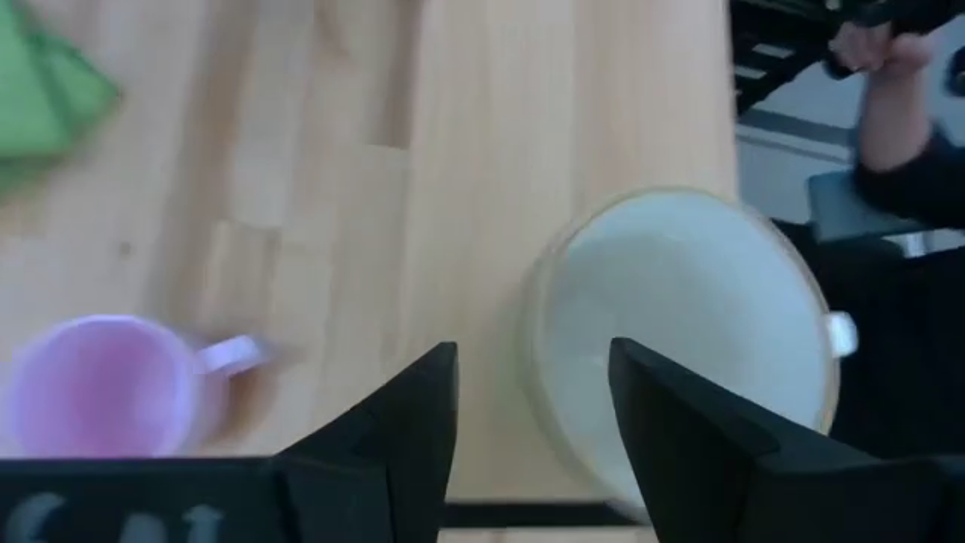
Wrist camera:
If the gripper's fingertips can go 20 centimeters, is the green cloth at (58, 97) too far away to reach in a straight line? (yes/no)
Answer: Yes.
Should the gripper move up or down in the image if it needs to get closer to the mug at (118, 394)?
Answer: down
Judging by the photo, are the gripper fingertips left of the mug or right of it?
Answer: right
Moving the gripper 40 centimeters ahead, are its fingertips left short of the mug? (yes/no)
Answer: No.
